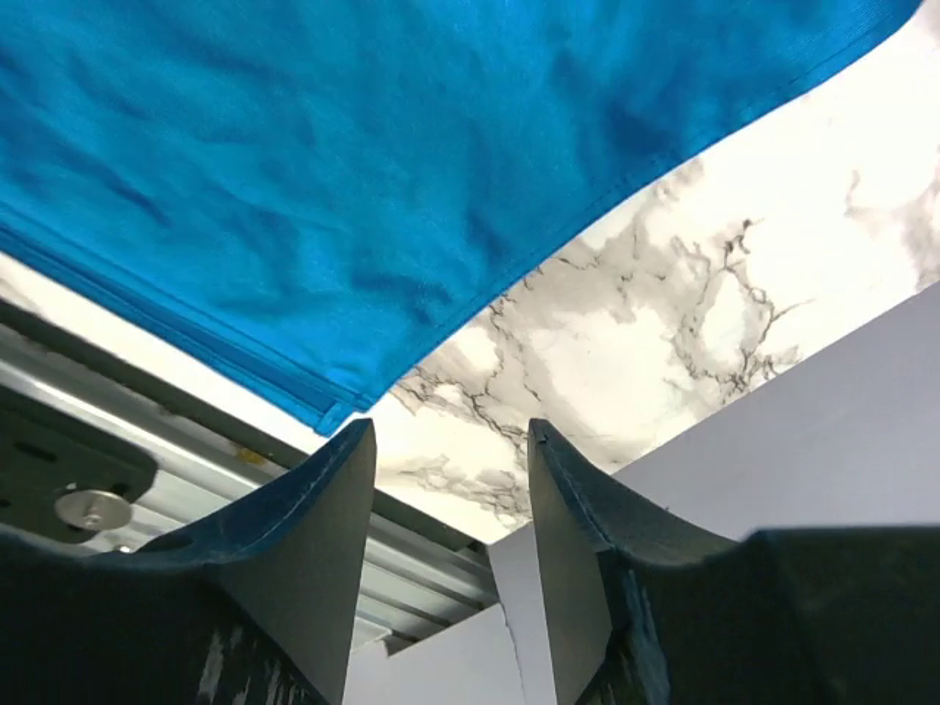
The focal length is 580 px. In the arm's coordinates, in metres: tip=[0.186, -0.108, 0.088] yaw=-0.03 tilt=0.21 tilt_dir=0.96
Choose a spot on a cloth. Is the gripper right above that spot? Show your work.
Cloth: at (291, 184)
Spot straight below the gripper: (431, 280)
Error right in the image ≈ -0.040 m
Error up in the image ≈ 0.039 m
Image right, in the arm's axes = (cos(yaw), sin(yaw)) = (cos(-0.03), sin(-0.03)) = (1.000, -0.030)
Image up, in the arm's axes = (-sin(yaw), cos(yaw)) = (0.030, 1.000)
Move = error right · image right + error up · image up = -0.040 · (1.000, -0.030) + 0.039 · (0.030, 1.000) = (-0.039, 0.040) m
Target = tip + move = (0.186, -0.108) + (-0.039, 0.040) = (0.147, -0.068) m
Length of the move = √((-0.039)² + 0.040²) = 0.056 m
Lined up (within 0.02 m)? 0.056 ≥ 0.02, so no
